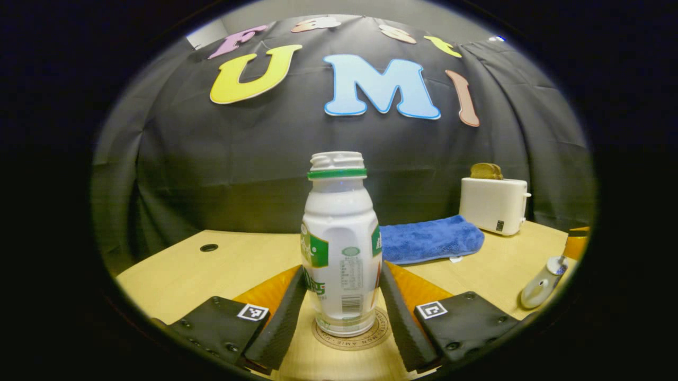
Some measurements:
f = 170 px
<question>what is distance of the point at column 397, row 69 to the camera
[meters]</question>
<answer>Roughly 0.402 meters from the viewpoint.</answer>
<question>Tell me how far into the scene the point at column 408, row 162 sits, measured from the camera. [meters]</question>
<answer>Roughly 0.445 meters.</answer>
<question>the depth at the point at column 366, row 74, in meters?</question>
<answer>0.404 meters from the camera.</answer>
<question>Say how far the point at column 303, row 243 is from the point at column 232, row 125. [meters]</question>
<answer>About 0.521 meters.</answer>
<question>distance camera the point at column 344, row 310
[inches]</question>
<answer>The depth is 3.9 inches.</answer>
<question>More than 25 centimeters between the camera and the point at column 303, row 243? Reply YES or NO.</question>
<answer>NO</answer>
